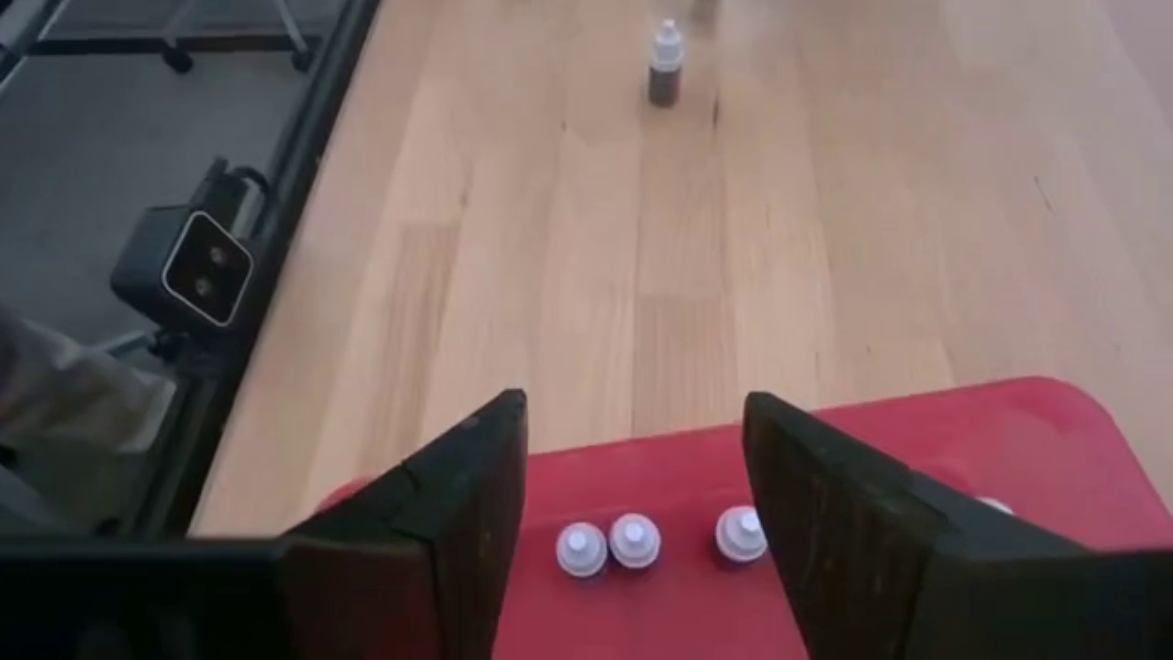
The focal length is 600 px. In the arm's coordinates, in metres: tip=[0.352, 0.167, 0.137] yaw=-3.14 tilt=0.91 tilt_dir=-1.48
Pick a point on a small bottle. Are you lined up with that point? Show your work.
Small bottle: pixel (633, 530)
Going straight down, the gripper lands at: (649, 546)
Offset right in the picture ≈ -0.005 m
Offset up in the picture ≈ 0.005 m
Picture right, in the arm's axes = (cos(yaw), sin(yaw)) = (cos(-3.14), sin(-3.14)) = (-1.000, -0.002)
Picture up, in the arm's axes = (-sin(yaw), cos(yaw)) = (0.002, -1.000)
Move = offset right × picture right + offset up × picture up = -0.005 × (-1.000, -0.002) + 0.005 × (0.002, -1.000) = (0.005, -0.005) m
Target = tip + move = (0.352, 0.167) + (0.005, -0.005) = (0.357, 0.162) m
Distance to move = √(0.005² + (-0.005)²) = 0.007 m
Lined up (within 0.02 m)? 0.007 < 0.02, so yes
